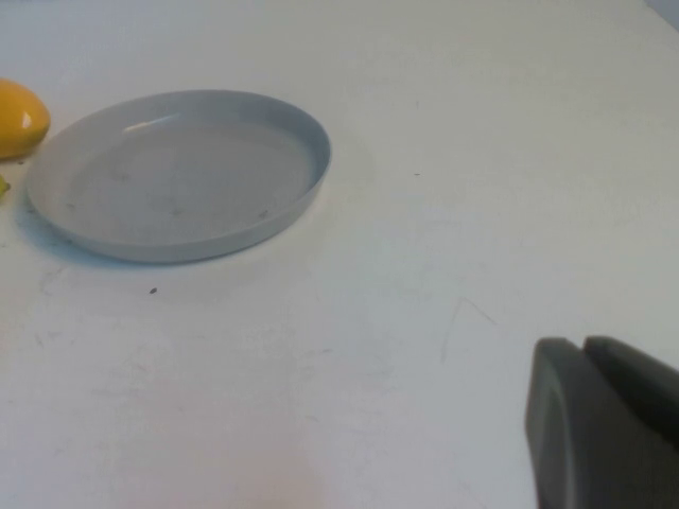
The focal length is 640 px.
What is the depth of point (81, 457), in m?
0.265
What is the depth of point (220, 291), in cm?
34.3
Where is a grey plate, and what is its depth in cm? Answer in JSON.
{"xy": [308, 175], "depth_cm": 42.9}
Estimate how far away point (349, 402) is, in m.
0.287
